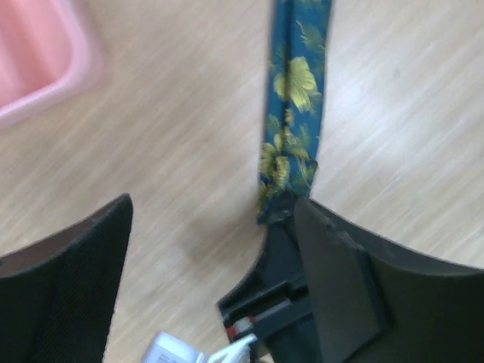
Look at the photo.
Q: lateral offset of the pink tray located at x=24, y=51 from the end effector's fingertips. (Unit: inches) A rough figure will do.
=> 7 inches left
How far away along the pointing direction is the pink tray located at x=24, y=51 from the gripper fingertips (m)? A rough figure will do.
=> 0.19 metres
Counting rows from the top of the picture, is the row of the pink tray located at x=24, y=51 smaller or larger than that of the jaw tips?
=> smaller
